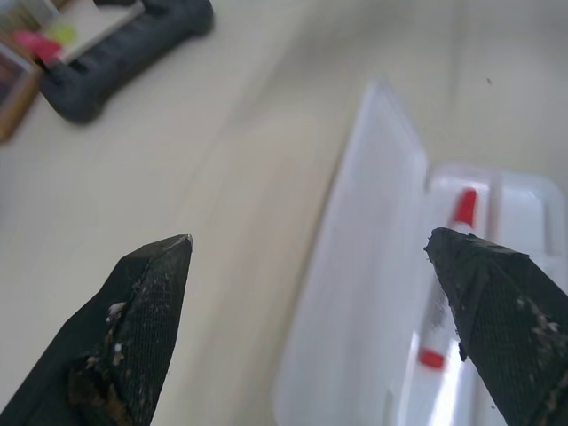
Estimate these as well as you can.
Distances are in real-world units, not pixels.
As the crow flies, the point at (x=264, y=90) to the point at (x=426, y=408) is 29.7 centimeters.
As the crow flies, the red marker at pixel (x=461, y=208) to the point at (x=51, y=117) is 43.2 centimeters.
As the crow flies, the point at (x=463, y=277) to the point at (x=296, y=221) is 19.2 centimeters.
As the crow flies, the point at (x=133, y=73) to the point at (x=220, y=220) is 24.2 centimeters.
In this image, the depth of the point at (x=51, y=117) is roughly 39.6 centimeters.
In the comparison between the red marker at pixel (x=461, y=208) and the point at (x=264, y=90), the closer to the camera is the red marker at pixel (x=461, y=208).
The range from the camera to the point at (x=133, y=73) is 40.5 centimeters.
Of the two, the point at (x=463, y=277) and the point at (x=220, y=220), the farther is the point at (x=220, y=220).
